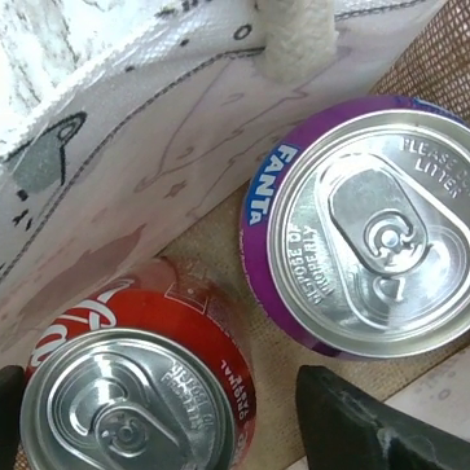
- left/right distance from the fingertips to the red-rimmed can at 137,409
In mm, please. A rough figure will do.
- Approximately 5mm to the left.
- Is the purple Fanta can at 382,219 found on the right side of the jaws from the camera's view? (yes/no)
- Yes
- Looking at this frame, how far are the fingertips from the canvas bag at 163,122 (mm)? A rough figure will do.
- About 70mm straight-line.
